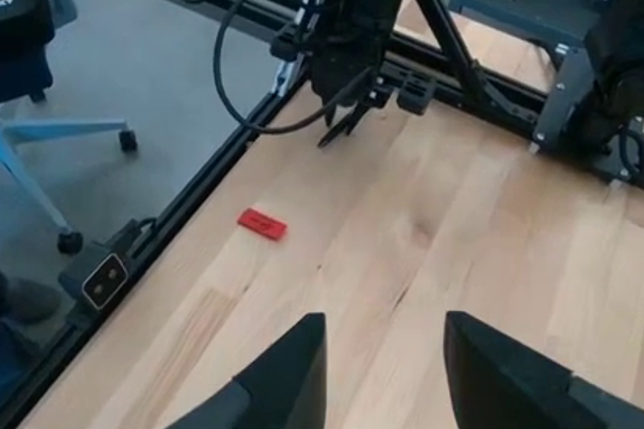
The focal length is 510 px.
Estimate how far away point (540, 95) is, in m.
0.67
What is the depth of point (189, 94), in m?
1.74
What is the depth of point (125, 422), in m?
0.42
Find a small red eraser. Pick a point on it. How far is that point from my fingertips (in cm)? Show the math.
Where the fingertips would meet: pixel (395, 337), depth ≈ 10.9 cm
Small red eraser: pixel (269, 227), depth ≈ 53.3 cm
Ahead = object depth − fingertip depth = 53.3 − 10.9 = 42.4 cm
Right of the fingertips ≈ -9.1 cm
Down from the fingertips ≈ -4.4 cm
Distance = √(ahead² + right² + down²) = √(42.4² + (-9.1)² + (-4.4)²) = 43.6 cm
